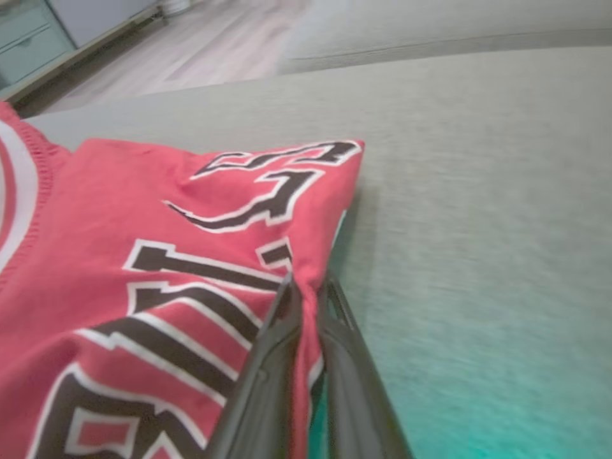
> Say whether the point at (2, 39) is located less than 110 inches from the camera that shot this. Reply YES or NO.
YES.
> Has the point at (518, 403) got more than 2 inches of space between it and the camera? Reply YES or NO.
YES.
> Would the point at (572, 211) be more than 10 inches from the camera in this shot? Reply YES or NO.
NO.
> how far away is the point at (18, 51) from the camera in this shot
63.5 inches.
